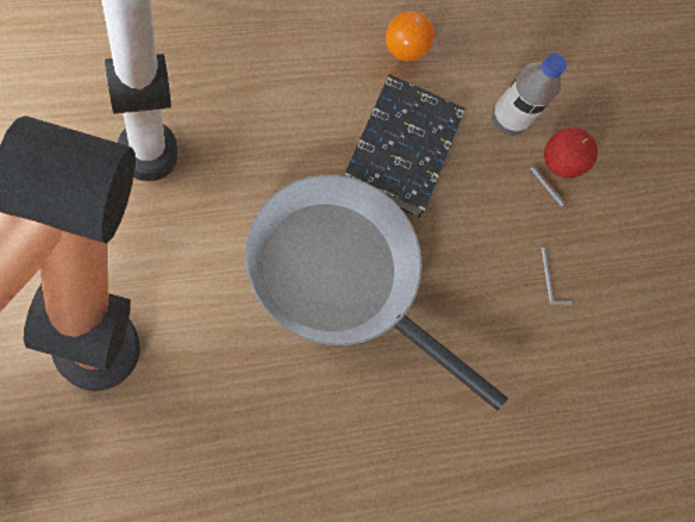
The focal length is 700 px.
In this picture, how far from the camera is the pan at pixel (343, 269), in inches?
38.8
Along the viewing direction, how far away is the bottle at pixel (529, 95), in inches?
40.0
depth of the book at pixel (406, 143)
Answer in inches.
40.9
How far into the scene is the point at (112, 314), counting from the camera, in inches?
28.0
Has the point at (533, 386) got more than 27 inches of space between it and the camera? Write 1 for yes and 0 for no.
1
